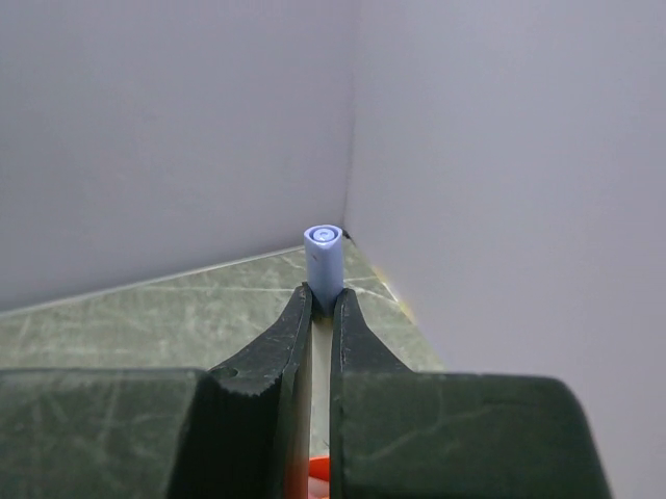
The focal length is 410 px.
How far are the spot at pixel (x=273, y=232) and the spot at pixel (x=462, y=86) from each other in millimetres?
443
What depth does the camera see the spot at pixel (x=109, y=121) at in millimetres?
554
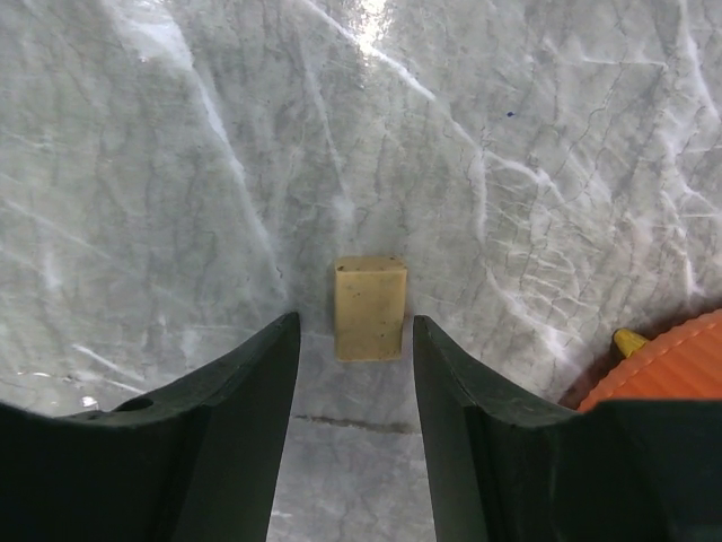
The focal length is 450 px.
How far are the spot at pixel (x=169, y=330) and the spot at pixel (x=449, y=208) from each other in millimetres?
100
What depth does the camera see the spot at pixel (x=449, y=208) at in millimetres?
142
